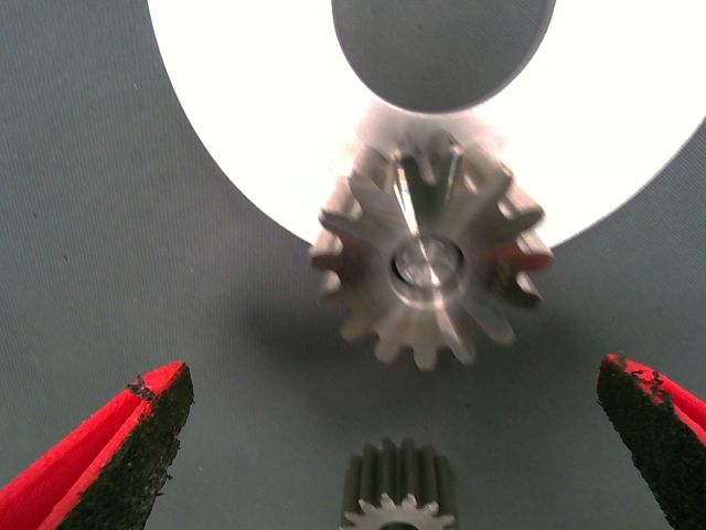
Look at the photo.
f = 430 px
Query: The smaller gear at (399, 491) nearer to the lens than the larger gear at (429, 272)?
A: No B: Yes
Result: A
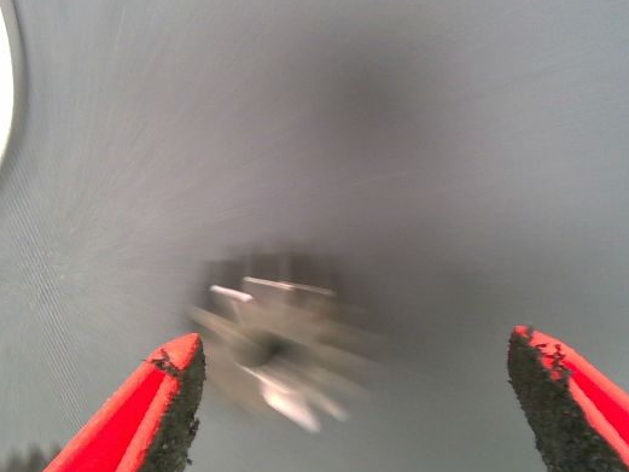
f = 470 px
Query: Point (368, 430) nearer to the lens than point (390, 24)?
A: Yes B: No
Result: B
